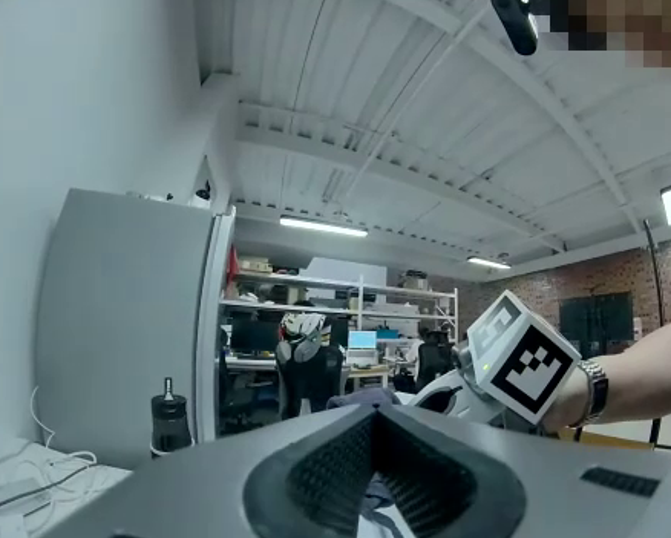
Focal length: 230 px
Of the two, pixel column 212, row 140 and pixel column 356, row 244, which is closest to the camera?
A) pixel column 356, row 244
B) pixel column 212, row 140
B

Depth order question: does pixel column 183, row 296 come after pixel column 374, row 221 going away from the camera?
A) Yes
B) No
B

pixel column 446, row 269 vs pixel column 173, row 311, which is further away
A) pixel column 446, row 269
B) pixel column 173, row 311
A

